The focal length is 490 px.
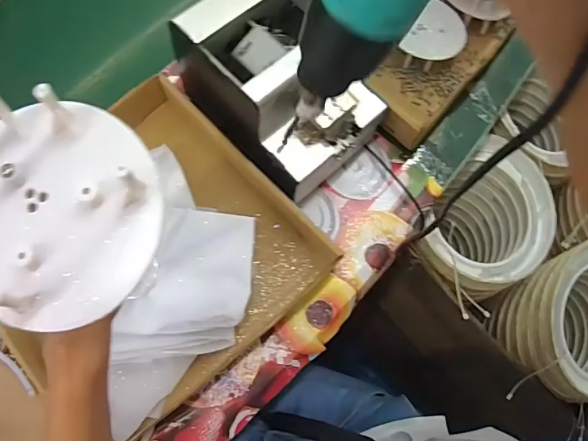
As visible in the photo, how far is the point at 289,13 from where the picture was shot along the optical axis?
1.577ft

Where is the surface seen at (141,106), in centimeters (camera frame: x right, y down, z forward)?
(-16.8, -12.4, 50.9)

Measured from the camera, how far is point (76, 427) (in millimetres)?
257

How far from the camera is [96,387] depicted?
0.863 feet

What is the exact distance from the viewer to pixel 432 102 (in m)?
0.565

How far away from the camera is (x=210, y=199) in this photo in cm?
51.1

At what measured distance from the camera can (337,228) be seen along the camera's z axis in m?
0.516

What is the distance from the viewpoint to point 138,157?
0.206 meters

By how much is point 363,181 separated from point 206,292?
20.8 centimetres

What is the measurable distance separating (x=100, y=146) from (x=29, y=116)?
1.52 inches

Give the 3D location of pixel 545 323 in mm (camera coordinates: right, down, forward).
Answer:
(321, 139, 556)

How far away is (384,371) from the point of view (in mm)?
1215

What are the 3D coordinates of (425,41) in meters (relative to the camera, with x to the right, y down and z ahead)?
(0.161, -0.206, 0.540)

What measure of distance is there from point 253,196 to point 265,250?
0.182 feet

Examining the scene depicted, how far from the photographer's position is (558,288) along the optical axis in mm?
561

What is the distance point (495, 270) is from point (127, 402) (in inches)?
18.95
